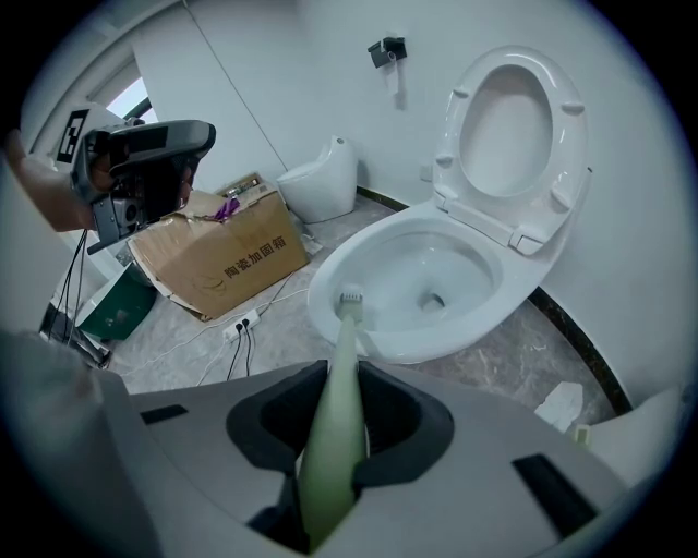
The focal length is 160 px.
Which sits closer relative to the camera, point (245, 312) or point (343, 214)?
point (245, 312)

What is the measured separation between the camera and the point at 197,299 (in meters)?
0.744

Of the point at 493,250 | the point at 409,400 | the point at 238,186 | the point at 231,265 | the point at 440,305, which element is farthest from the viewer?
the point at 238,186

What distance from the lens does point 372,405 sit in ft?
0.287

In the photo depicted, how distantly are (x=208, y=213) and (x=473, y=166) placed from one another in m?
1.015

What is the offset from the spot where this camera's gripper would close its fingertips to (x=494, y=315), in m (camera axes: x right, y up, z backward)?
(0.239, 0.001, -0.095)

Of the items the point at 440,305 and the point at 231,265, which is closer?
the point at 440,305

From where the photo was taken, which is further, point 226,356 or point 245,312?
point 245,312

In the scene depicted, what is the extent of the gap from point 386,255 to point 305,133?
1.745 m

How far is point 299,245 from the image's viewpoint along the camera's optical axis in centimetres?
90.7

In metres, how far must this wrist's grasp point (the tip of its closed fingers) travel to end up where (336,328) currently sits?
0.145

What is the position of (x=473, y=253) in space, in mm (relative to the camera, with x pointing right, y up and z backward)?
(333, 75, -360)

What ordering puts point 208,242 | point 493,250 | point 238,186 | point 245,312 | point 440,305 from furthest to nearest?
point 238,186
point 245,312
point 208,242
point 440,305
point 493,250

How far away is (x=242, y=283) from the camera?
2.755 ft

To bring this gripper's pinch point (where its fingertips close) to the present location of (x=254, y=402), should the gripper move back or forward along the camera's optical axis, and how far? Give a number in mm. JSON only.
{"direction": "back", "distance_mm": 51}

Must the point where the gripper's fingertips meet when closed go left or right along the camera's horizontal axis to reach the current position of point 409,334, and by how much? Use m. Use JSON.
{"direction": "right", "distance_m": 0.094}

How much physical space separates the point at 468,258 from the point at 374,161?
117.4 centimetres

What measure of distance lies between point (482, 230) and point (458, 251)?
109mm

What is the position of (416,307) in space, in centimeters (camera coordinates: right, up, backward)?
(23.2, -8.4, -51.1)

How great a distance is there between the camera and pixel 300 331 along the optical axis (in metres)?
0.707

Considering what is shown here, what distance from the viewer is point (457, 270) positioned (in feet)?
1.443

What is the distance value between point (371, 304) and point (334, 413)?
1.216 ft

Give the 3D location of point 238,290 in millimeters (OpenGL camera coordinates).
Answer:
(-609, -47, -845)

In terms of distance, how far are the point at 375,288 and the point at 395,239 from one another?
146mm

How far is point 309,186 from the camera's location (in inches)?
43.67

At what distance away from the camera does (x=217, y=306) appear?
834 mm

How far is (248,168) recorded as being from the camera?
1303mm
